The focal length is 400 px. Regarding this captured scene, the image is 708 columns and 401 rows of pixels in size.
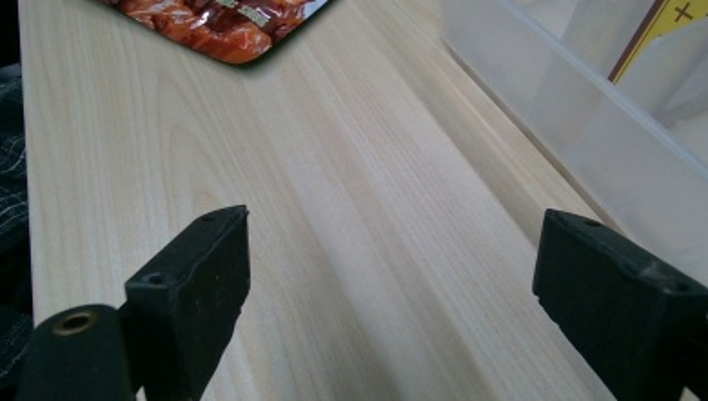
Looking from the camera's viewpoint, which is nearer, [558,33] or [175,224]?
[175,224]

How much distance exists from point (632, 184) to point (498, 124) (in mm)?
65

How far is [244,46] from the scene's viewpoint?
0.683ft

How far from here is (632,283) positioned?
2.68 inches

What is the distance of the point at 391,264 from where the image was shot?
148 mm

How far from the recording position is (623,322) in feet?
0.23

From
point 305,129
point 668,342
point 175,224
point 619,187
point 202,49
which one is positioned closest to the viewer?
point 668,342

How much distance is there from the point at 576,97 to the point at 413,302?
0.09 m

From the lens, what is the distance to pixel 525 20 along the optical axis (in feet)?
0.45

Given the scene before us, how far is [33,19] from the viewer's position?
0.24 m

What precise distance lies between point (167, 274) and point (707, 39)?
6.51 inches

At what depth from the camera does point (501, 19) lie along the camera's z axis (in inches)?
5.93

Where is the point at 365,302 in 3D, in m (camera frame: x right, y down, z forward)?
(0.004, 0.036, 0.141)

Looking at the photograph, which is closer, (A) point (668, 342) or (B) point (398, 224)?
(A) point (668, 342)

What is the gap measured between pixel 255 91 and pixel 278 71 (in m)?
0.02

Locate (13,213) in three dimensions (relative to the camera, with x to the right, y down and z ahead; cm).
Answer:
(-17.4, 0.7, 20.0)

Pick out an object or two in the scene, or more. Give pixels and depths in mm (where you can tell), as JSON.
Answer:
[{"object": "thin yellow box", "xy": [687, 9], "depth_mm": 130}, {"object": "clear plastic container", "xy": [605, 136]}]

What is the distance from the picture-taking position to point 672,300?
0.204ft
